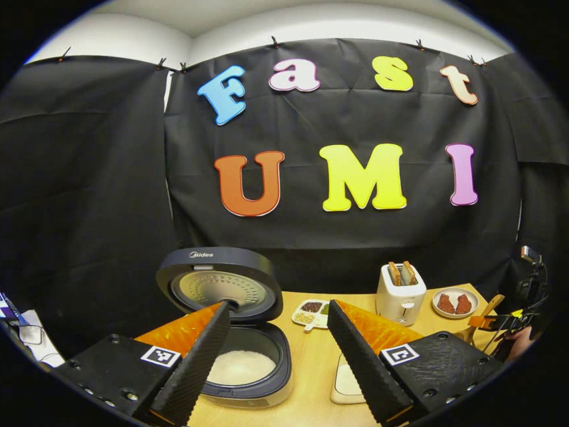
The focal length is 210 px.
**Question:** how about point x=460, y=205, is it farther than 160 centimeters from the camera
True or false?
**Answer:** false

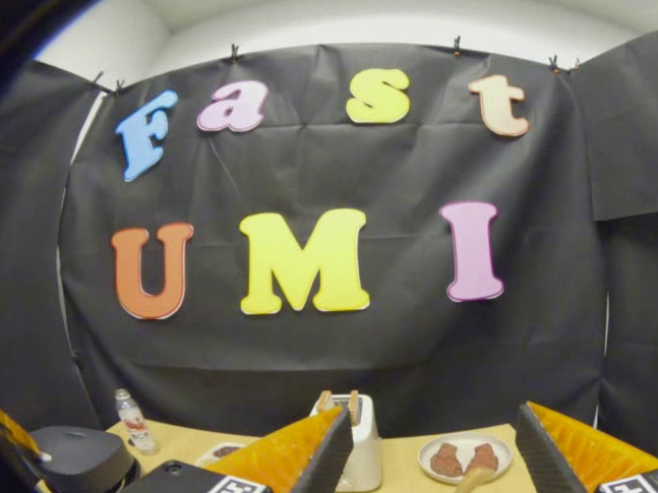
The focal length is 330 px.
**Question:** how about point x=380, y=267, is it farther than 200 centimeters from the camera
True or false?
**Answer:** false

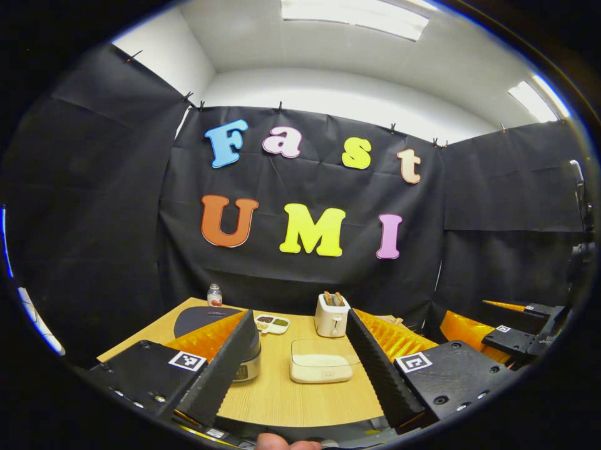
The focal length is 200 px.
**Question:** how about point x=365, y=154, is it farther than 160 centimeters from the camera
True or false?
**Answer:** false

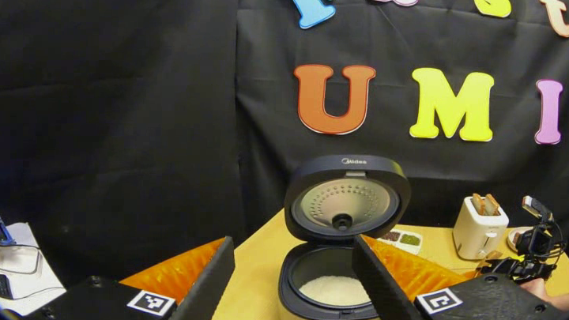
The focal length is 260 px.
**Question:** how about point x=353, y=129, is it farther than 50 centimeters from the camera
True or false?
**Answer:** true

